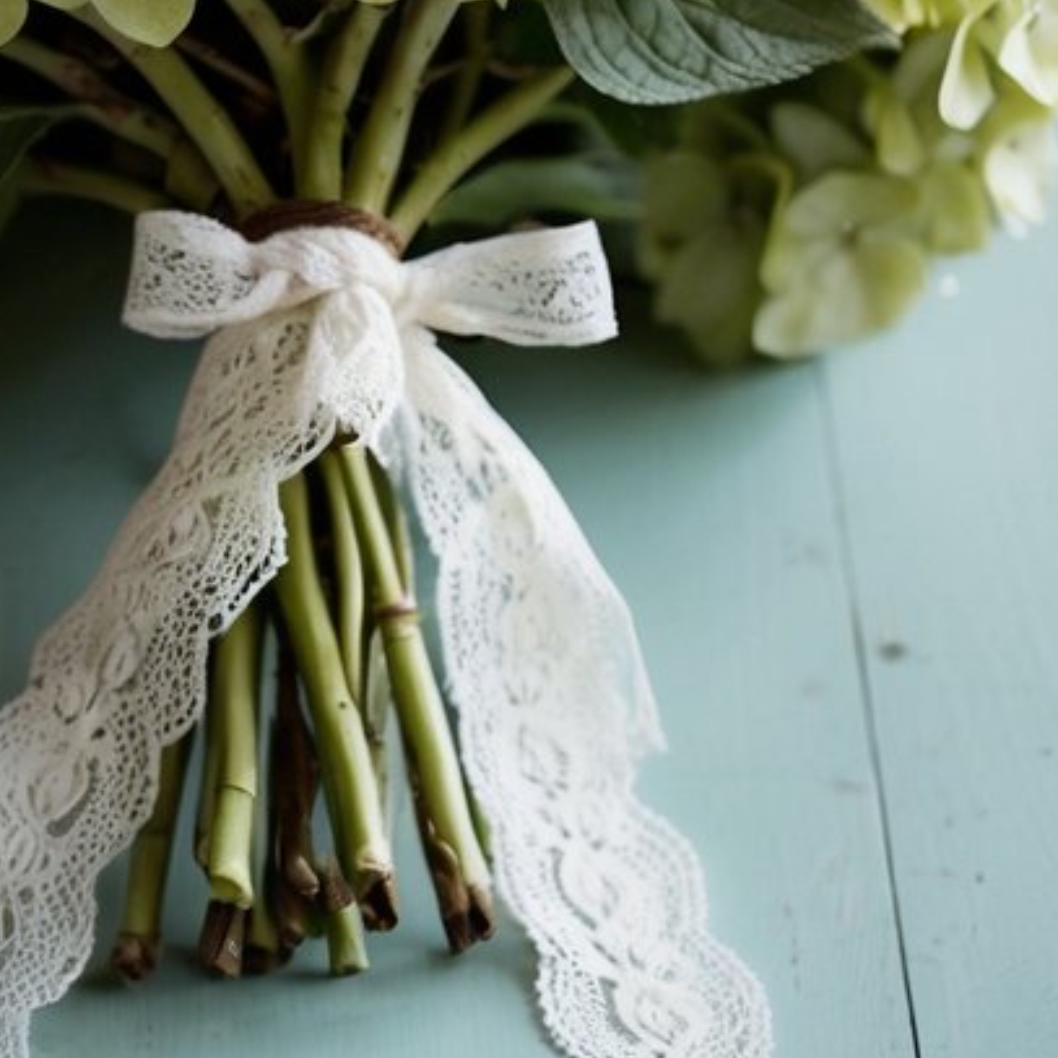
- To grasp the flower stem seen at column 419, row 716, what opening width is needed (centimeters)?
- 0.8cm
- Report the depth value at the bundled stems. Measure in centimeters.
- 87.7cm
- What depth does the camera see the flower stem seen at column 419, row 716 at (centimeters)?
- 86.4cm
